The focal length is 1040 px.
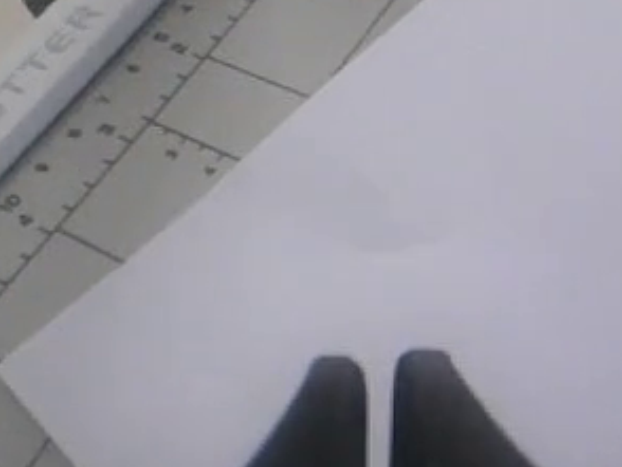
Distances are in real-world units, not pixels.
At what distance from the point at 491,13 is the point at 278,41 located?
0.048m

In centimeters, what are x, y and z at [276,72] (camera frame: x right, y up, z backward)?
(-0.8, 3.5, -22.6)

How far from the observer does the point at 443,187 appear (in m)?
0.201

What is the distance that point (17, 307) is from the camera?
20.5 cm

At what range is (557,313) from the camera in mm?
180

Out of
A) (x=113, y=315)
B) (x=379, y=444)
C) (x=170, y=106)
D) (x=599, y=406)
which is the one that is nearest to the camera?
(x=379, y=444)

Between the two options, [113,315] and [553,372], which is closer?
[553,372]

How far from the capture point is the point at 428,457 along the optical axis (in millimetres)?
90

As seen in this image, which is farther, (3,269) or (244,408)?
(3,269)

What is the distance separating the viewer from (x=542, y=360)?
0.176m

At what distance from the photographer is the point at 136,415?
18.7cm

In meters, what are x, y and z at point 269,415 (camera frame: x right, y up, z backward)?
(-0.007, -0.031, -0.182)

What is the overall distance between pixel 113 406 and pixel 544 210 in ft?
0.283

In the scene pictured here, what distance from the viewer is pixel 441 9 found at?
229mm

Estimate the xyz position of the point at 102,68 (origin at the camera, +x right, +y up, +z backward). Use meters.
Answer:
(-0.046, 0.037, -0.236)

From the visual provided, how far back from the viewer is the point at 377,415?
0.099m

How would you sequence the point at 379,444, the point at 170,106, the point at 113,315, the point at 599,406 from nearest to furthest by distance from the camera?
the point at 379,444
the point at 599,406
the point at 113,315
the point at 170,106

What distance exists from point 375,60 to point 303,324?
6.5cm

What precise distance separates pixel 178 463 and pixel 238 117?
0.076 meters

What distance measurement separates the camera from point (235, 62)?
0.753 feet

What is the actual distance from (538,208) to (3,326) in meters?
0.104

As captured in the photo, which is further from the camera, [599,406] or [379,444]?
[599,406]

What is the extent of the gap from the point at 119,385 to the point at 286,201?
47 mm
